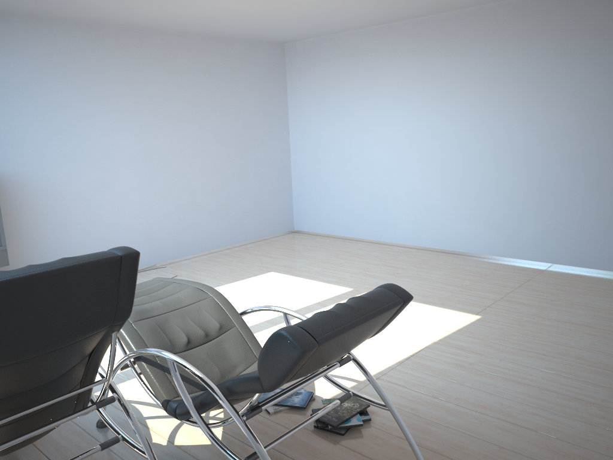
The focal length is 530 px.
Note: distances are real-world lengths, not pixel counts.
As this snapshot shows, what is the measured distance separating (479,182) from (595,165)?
4.18 ft

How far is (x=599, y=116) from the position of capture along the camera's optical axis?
5412 millimetres

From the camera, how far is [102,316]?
6.72ft

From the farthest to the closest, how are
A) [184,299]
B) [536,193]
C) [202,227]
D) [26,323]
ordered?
1. [202,227]
2. [536,193]
3. [184,299]
4. [26,323]

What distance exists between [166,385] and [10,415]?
2.57 ft

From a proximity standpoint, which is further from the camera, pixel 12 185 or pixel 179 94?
pixel 179 94

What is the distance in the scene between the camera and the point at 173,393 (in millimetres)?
2682

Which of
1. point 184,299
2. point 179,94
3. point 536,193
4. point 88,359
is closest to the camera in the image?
point 88,359

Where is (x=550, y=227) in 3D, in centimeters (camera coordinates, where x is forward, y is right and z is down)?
(592, 272, -3)

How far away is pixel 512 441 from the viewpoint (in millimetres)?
2800

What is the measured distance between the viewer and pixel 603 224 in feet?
18.2

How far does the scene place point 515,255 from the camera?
6.24 m

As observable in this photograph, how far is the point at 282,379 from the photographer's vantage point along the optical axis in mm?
1983

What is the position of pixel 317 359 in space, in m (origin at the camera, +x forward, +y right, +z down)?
(2.07, 0.04, 0.50)

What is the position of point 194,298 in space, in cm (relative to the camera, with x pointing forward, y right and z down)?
(325, -68, 42)

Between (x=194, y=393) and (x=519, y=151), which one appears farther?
(x=519, y=151)

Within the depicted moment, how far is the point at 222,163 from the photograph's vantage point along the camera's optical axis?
7.43 m

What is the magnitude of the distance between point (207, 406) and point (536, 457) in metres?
1.66

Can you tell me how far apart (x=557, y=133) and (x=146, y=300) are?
466cm

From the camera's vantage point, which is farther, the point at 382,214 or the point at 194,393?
the point at 382,214

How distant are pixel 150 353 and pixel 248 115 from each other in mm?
5597

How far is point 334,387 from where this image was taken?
346 centimetres

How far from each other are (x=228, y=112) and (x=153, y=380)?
5320 millimetres
